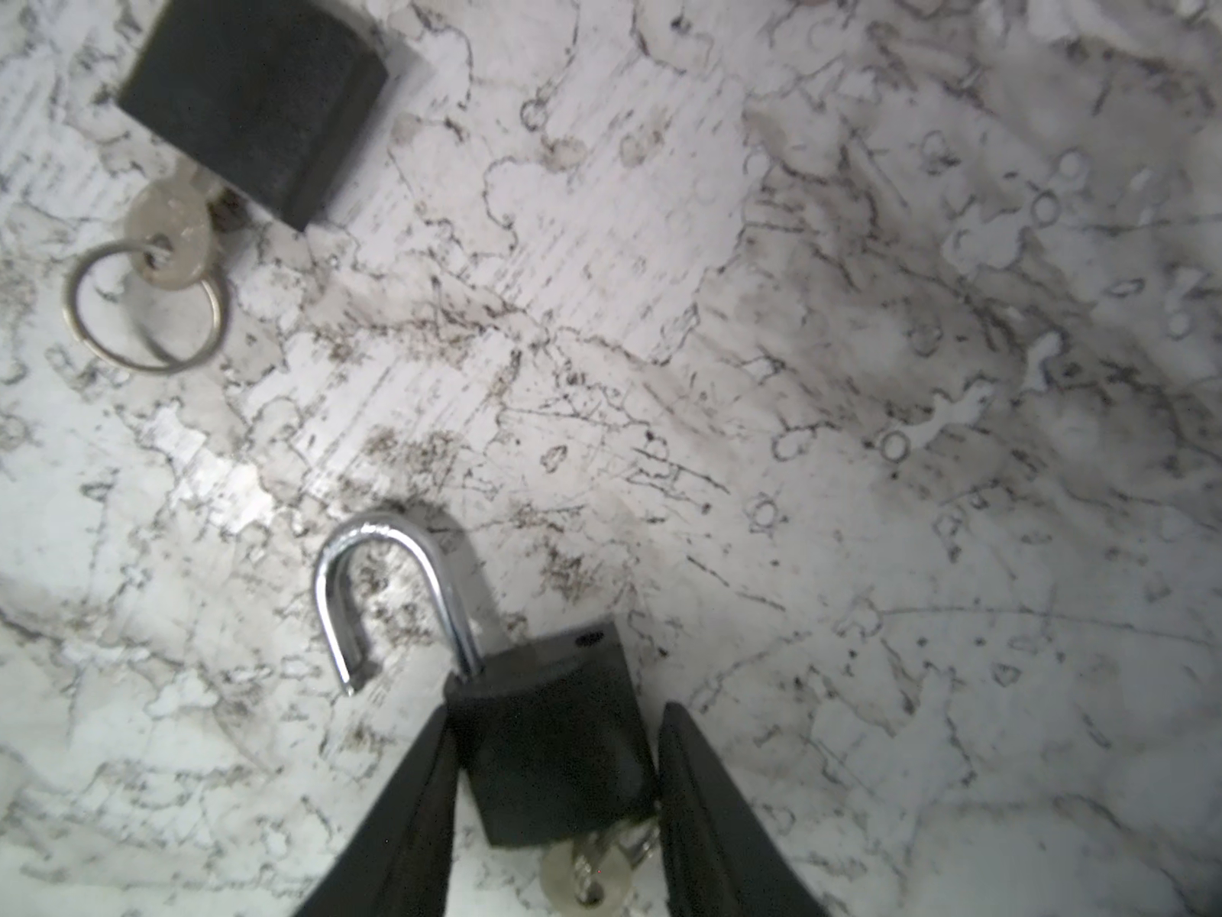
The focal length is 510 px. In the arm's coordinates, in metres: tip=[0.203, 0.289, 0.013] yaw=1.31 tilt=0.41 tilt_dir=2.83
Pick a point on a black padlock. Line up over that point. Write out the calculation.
Black padlock: pixel (548, 760)
Where the gripper would land: (557, 732)
Error right in the picture ≈ -0.001 m
Error up in the picture ≈ 0.001 m
Picture right, in the arm's axes = (cos(yaw), sin(yaw)) = (cos(1.31), sin(1.31)) = (0.258, 0.966)
Picture up, in the arm's axes = (-sin(yaw), cos(yaw)) = (-0.966, 0.258)
Move = error right × picture right + error up × picture up = -0.001 × (0.258, 0.966) + 0.001 × (-0.966, 0.258) = (-0.001, -0.001) m
Target = tip + move = (0.203, 0.289) + (-0.001, -0.001) = (0.202, 0.288) m
Distance to move = √((-0.001)² + (-0.001)²) = 0.001 m
Lined up before the move (within 0.02 m)? 0.001 < 0.02, so yes
